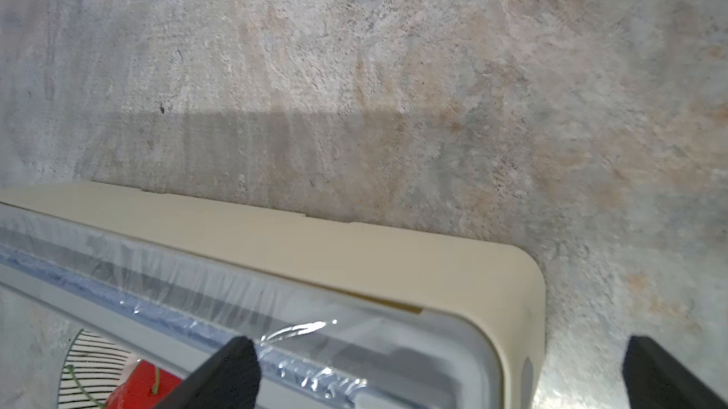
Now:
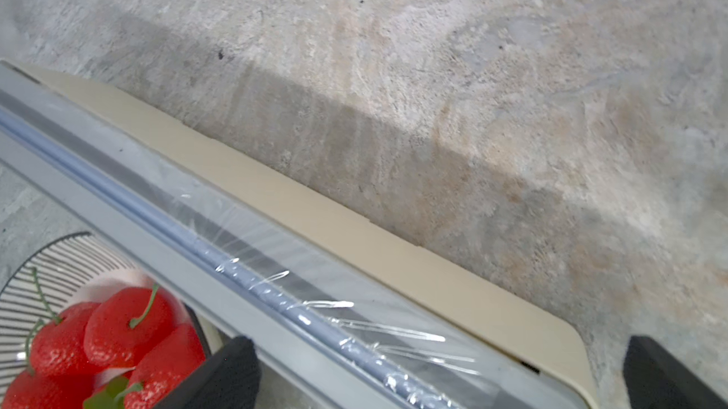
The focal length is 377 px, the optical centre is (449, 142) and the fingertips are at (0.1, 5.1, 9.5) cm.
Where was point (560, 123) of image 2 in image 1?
[475, 21]
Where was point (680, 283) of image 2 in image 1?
[669, 145]
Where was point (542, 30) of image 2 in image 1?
out of view
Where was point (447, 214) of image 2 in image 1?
[396, 173]
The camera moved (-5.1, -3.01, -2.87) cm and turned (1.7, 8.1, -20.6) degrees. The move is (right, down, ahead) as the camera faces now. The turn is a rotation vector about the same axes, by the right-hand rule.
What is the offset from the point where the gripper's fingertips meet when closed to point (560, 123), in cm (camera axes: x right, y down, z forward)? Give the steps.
Same point in image 1: (475, 21)
Lens distortion: small
Without the rotation = (475, 21) rotated by (-1.7, -8.1, 20.6) degrees = (461, 41)
Shift in x = 461 - 560 = -99 px
Pixels from centre = 461 - 449 = 12 px
Depth = (focal length * move right - pixels from centre * move ahead) / shift = (377 * (-5.1) - 12 * (-2.87)) / (-99) = (-1922.7 - (-34.44)) / (-99) = -1888.26 / (-99) = 19.1 cm
Right of the camera = (x - centre x) * depth / focal length = (560 - 449) * 19.1 / 377 = 5.6 cm
Down from the camera = (y - centre y) * depth / focal length = (123 - 142) * 19.1 / 377 = -1.0 cm
From the fingertips = (right, down, depth) - fingertips = (5.6, -1.0, 19.1) - (0.1, 5.1, 9.5) = (5.5, -6.1, 9.6) cm
Would the fingertips close on that exact spot? no
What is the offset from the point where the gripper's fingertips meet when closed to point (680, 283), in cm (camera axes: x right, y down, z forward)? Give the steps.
Same point in image 1: (669, 145)
Lens distortion: small
Without the rotation = (669, 145) rotated by (-1.7, -8.1, 20.6) degrees = (588, 219)
Shift in x = 588 - 680 = -92 px
Pixels from centre = 588 - 449 = 139 px
Depth = (focal length * move right - pixels from centre * move ahead) / shift = (377 * (-5.1) - 139 * (-2.87)) / (-92) = (-1922.7 - (-398.93)) / (-92) = -1523.77 / (-92) = 16.6 cm
Right of the camera ≈ 10.3 cm
Down from the camera ≈ 5.8 cm
From the fingertips = (right, down, depth) - fingertips = (10.3, 5.8, 16.6) - (0.1, 5.1, 9.5) = (10.2, 0.7, 7.1) cm
Would the fingertips close on that exact spot? no
